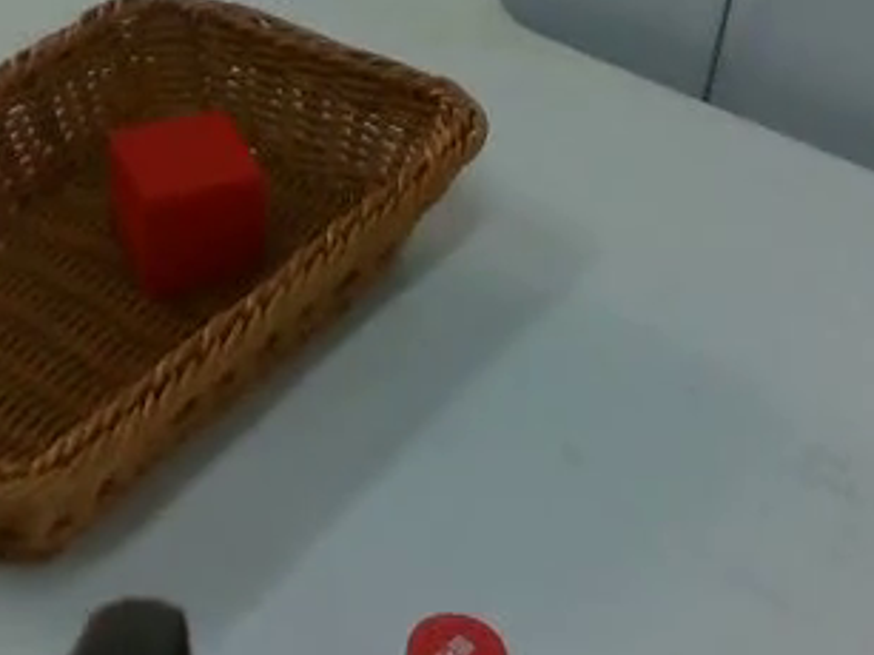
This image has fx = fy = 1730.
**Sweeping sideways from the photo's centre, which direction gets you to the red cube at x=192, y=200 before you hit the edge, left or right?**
Left

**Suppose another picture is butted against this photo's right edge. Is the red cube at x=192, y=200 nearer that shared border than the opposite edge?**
No

